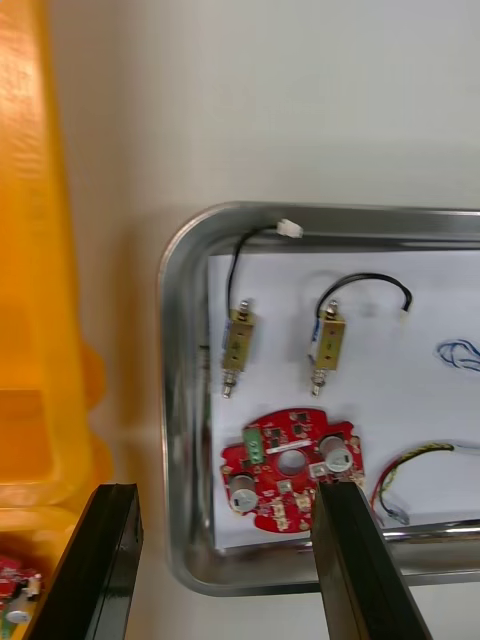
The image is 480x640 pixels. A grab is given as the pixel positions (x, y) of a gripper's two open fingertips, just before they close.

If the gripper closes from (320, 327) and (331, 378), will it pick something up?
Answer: No

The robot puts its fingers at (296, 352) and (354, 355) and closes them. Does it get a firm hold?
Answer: Yes

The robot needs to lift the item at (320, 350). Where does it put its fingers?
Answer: [[289, 339], [364, 353]]

